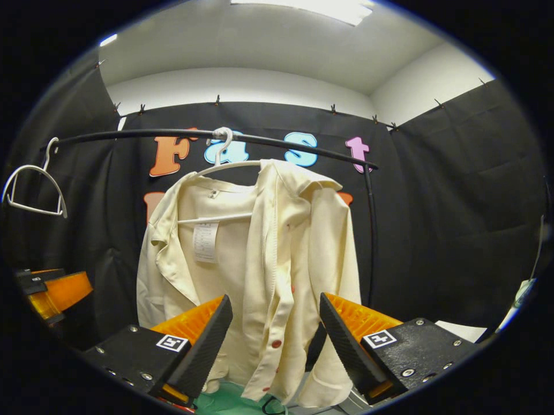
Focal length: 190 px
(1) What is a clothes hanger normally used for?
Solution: It is used to hang up clothes so they keep their shape and stay tidy.
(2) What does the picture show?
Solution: A cream button-up garment hangs from a dark rail in front of black curtains with colourful letters, with a gripper's two jaws in the foreground and an empty white hanger to the left.
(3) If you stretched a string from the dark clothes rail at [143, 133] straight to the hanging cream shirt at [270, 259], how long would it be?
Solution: About 37.1 centimeters
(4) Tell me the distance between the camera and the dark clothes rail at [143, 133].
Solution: About 28.1 centimeters
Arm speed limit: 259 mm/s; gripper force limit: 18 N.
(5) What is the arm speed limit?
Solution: 259 mm/s
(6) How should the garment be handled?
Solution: Grip the fabric gently and avoid pulling hard, so it doesn't stretch or slip off its hanger.
